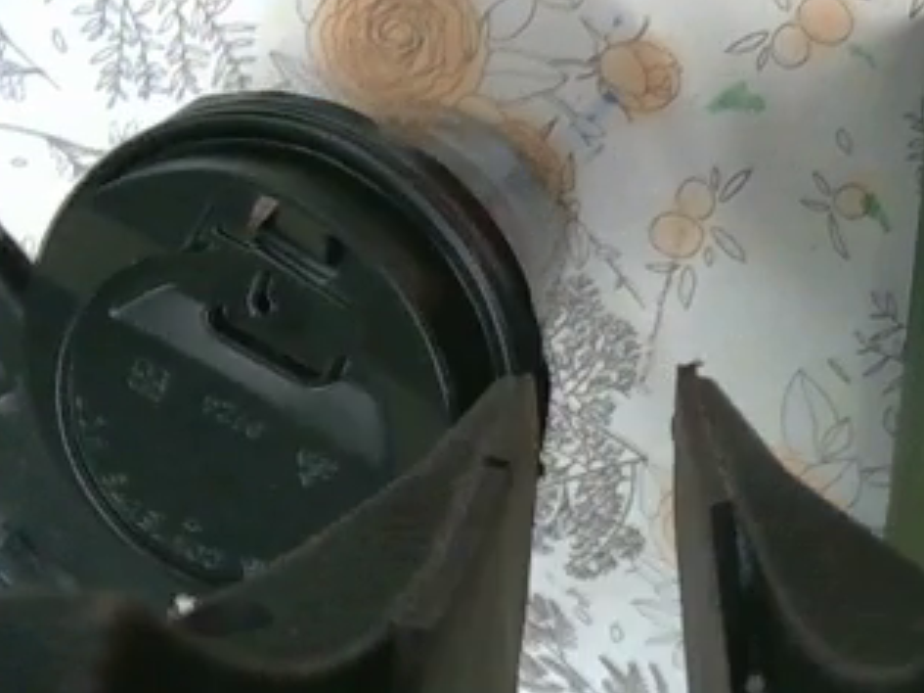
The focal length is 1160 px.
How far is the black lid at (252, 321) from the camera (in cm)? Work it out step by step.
Physical size ~ 7.8 cm
Opposite edges: (50, 433), (471, 201)
Apparent size = sqrt((471 - 50)**2 + (433 - 201)**2) = 481 px
Distance from the camera = focal length * physical size / apparent size = 1160 * 7.8 / 481 = 18.8 cm
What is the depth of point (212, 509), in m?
0.185
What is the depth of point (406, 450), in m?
0.182
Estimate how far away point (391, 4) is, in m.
0.267
